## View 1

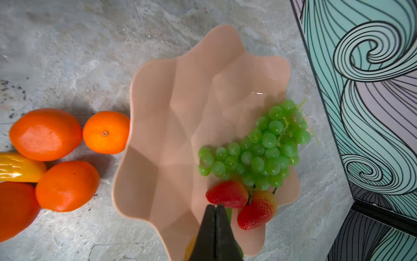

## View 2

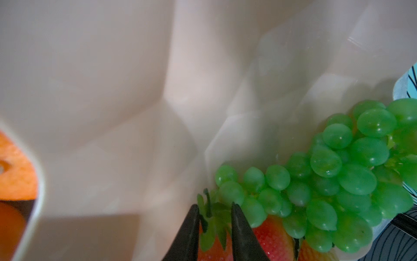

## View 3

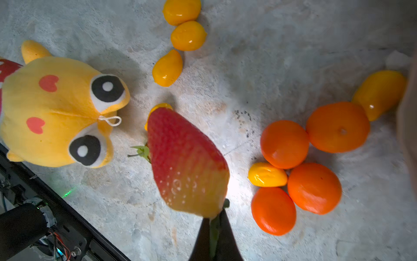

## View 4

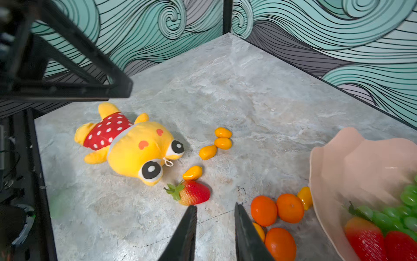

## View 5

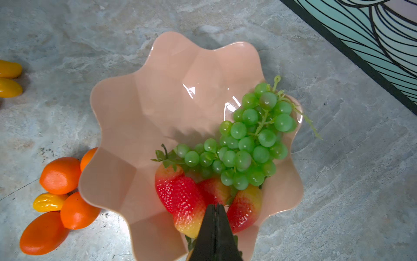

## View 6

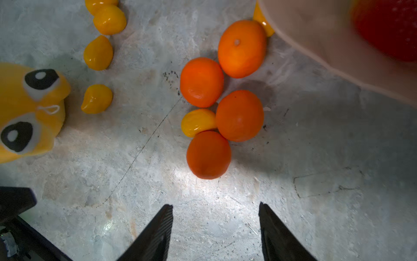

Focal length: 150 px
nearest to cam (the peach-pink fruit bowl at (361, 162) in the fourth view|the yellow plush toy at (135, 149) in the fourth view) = yellow plush toy
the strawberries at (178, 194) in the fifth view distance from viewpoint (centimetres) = 15
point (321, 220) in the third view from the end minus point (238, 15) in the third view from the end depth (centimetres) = -42
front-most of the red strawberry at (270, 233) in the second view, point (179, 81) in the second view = point (179, 81) in the second view
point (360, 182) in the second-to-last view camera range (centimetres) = 25
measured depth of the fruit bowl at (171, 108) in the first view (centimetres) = 17
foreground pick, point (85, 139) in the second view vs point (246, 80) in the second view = point (85, 139) in the second view
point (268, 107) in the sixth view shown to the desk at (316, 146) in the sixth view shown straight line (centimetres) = 5
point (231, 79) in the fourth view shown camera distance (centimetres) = 47
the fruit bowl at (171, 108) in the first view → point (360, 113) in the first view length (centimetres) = 45
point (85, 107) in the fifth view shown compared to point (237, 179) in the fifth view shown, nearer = point (237, 179) in the fifth view shown
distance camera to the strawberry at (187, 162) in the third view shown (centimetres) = 7
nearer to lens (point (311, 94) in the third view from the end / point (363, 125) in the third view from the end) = point (363, 125) in the third view from the end
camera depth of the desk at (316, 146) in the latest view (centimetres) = 13
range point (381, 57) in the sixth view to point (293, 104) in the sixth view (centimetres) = 6
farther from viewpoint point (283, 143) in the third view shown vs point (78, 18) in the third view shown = point (78, 18) in the third view shown
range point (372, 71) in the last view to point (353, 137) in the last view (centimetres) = 6
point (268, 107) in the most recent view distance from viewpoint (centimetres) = 14
